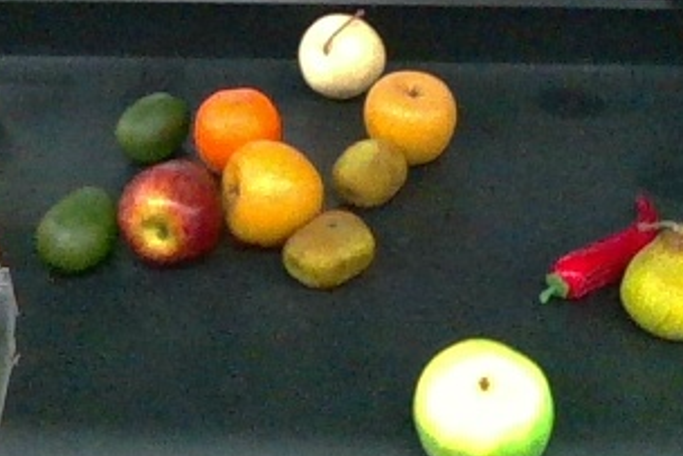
If this photo were rotated 90 degrees clockwise, would the red apple end up nearer the top or bottom? top
Does a push to the right in the image carry the lemon toward or away from the orange at (237,124)? away from
If you listed the objects in the order a Hebrew reader scans a line, which comes first, the red apple or the lemon? the lemon
If the arm reached for the image centre instead of the orange at (237,124), which way would it need to shift to reach the orange at (237,124), left or right? left
